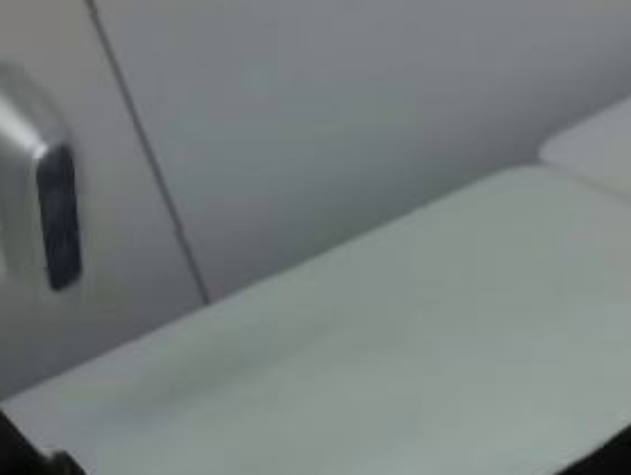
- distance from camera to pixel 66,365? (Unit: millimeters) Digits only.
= 853
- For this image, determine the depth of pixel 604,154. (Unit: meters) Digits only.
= 0.81
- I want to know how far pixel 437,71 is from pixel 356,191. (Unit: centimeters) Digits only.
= 9
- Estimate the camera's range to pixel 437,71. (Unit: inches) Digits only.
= 34
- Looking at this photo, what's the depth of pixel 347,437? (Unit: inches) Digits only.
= 24
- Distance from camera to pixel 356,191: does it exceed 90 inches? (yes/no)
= no
